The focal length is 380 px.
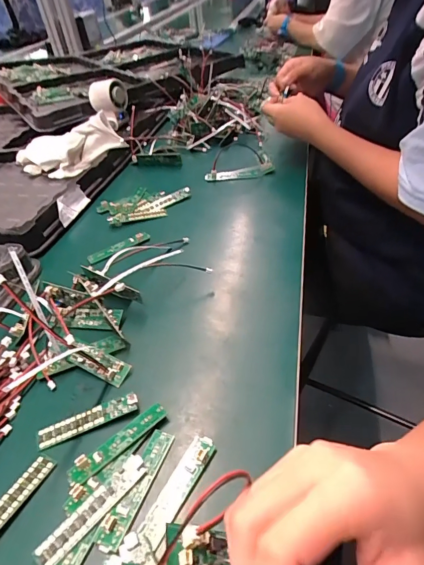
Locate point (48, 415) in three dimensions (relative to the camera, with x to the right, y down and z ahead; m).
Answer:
(-0.141, 0.115, 0.328)

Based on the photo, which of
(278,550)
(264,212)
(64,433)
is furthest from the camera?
(264,212)

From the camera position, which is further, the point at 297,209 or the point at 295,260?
the point at 297,209

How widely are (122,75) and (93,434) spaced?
2.974 feet

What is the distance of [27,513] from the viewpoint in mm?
272

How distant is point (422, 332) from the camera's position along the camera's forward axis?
2.328ft

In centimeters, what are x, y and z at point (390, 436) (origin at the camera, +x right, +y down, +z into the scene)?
(42.2, 36.4, 89.8)

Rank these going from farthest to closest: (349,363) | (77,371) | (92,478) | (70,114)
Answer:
1. (349,363)
2. (70,114)
3. (77,371)
4. (92,478)

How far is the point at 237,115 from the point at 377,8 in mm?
877

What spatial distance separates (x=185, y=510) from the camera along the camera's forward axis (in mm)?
264

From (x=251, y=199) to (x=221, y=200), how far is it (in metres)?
0.046

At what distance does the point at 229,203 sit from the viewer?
560mm

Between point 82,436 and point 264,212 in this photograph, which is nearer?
point 82,436

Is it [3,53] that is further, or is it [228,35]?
[3,53]

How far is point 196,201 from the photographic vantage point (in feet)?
1.878

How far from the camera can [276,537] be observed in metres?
0.136

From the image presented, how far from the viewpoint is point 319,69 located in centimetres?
70.7

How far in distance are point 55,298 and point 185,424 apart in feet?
0.694

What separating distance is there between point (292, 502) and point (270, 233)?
372 mm

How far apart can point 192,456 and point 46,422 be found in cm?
13.2

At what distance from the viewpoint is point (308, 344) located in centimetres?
112.1

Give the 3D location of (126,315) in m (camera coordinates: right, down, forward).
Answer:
(-0.092, 0.035, 0.408)

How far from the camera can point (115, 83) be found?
2.433ft
